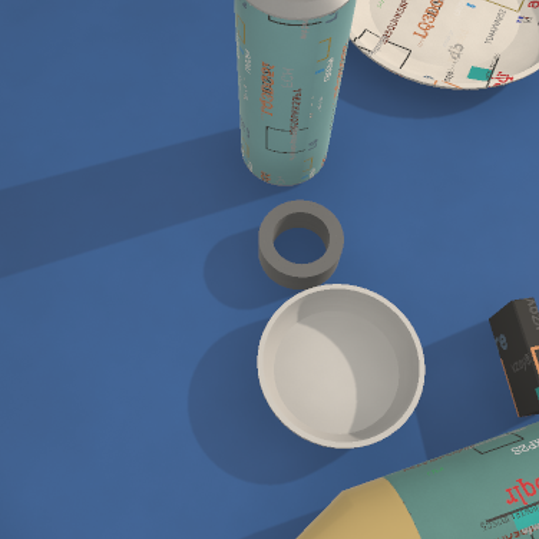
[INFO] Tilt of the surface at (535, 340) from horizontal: 1°
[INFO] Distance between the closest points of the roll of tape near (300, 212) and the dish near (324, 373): 0.7cm
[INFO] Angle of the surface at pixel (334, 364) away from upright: 90°
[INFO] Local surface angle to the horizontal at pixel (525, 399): 90°
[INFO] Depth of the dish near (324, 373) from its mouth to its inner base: 1.9cm
